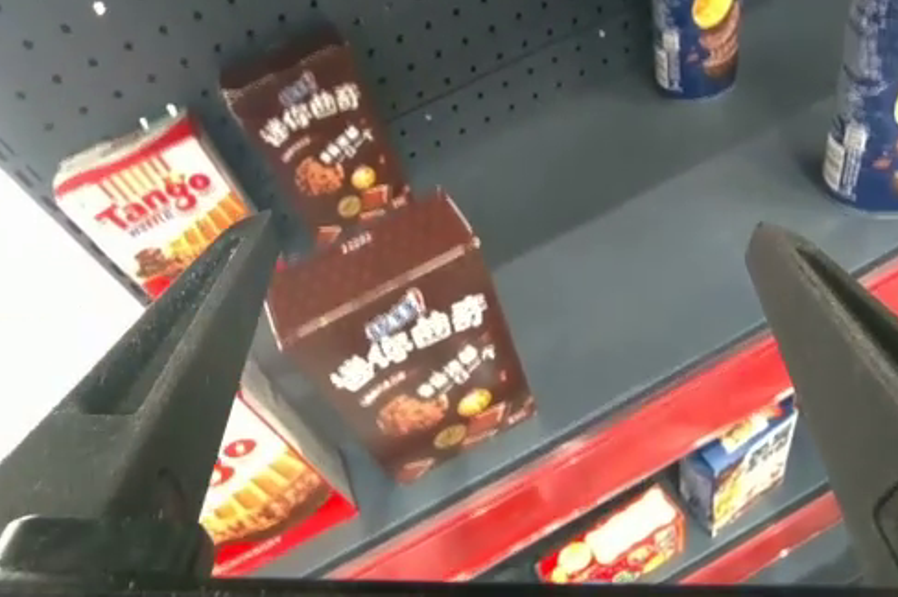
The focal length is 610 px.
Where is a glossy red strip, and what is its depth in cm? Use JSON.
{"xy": [484, 529], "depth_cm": 33.2}
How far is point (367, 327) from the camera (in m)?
0.250
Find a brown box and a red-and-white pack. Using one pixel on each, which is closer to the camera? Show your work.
Brown box: at (384, 310), depth ≈ 24.8 cm
Red-and-white pack: at (146, 192), depth ≈ 40.7 cm
Comparison: 24.8 < 40.7
Answer: brown box
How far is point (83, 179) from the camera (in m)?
0.393
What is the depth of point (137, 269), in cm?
43.8
